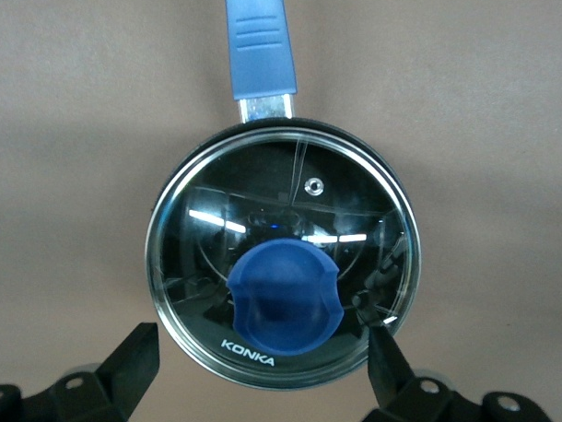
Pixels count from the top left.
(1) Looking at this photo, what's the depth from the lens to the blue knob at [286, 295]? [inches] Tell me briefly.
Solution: Roughly 7.1 in from the viewpoint.
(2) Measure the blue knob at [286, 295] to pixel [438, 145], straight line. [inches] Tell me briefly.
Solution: Around 7.5 in.
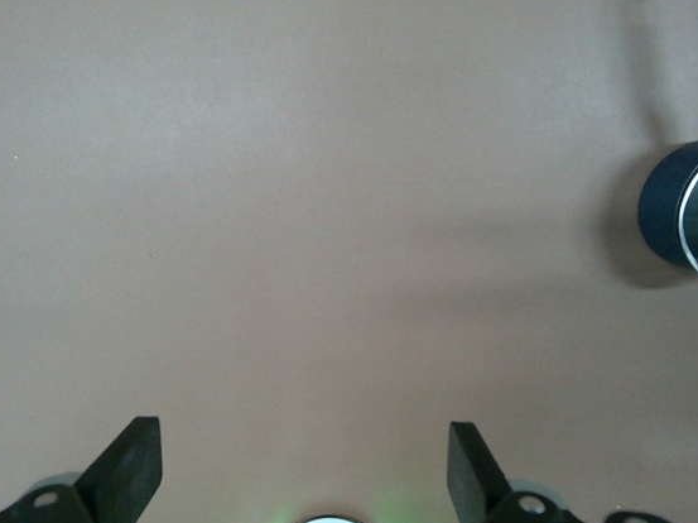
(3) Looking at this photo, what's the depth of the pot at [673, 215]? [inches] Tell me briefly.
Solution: Roughly 21.5 in from the viewpoint.
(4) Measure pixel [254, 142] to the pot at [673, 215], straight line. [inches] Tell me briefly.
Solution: Around 19.2 in.
